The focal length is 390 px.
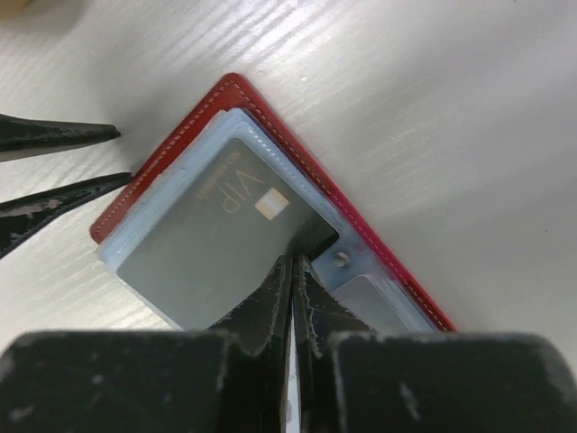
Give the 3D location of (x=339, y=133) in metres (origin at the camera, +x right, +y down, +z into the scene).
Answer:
(0.018, -0.030, 0.140)

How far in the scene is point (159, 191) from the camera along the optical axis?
156 millimetres

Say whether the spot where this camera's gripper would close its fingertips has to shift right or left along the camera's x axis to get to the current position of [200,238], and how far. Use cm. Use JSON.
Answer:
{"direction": "left", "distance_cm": 3.7}

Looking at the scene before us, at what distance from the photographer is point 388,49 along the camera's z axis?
12.7cm

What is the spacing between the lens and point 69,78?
0.162 m

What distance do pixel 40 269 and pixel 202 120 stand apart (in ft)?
0.415

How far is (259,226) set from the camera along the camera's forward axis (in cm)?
15.1

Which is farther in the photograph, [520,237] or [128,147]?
[128,147]

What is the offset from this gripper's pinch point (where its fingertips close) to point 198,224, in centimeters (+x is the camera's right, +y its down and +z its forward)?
(-3.7, -1.4, 0.7)

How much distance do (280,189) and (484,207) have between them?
0.237 feet

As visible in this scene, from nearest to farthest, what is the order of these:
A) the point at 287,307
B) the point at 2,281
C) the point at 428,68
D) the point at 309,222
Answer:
the point at 287,307 < the point at 428,68 < the point at 309,222 < the point at 2,281

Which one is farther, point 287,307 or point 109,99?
point 109,99

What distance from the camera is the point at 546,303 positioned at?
13.9cm

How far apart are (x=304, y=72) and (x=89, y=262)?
0.453ft

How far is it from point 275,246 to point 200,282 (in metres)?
0.038

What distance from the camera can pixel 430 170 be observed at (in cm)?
13.5

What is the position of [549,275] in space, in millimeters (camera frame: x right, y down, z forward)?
(93, 21, 136)

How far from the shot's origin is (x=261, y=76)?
14.1 cm

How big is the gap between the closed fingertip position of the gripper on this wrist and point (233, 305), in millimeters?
36

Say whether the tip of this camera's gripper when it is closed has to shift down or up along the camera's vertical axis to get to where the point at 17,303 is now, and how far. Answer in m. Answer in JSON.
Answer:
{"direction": "down", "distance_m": 0.031}

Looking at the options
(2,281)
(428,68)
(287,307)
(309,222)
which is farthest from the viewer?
(2,281)

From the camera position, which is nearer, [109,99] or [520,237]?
[520,237]

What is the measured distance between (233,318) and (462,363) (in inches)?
2.39

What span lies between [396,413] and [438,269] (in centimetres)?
12.6

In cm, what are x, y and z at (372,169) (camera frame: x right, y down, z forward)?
(3.1, -1.7, 14.1)

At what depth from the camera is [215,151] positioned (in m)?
0.144

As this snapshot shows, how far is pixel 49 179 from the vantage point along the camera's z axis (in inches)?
7.17
